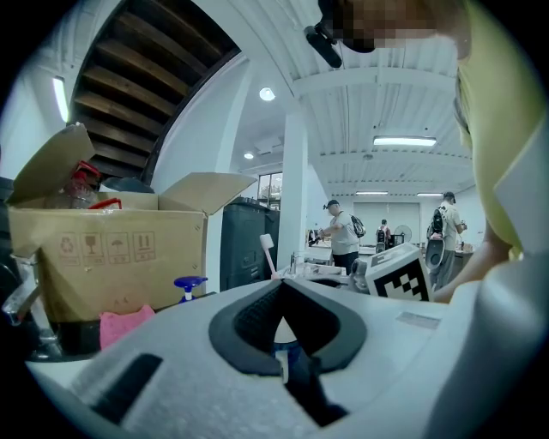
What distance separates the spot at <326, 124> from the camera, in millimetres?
Somewhere near 1848 mm.
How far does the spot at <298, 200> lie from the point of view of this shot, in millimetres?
1313 mm.
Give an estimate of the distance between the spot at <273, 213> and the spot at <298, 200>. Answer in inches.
15.1 in or so.
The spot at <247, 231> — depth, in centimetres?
Looks like 102.2 cm.
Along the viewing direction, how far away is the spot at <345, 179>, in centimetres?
Looks like 377.8 cm.
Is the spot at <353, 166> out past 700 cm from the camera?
nope
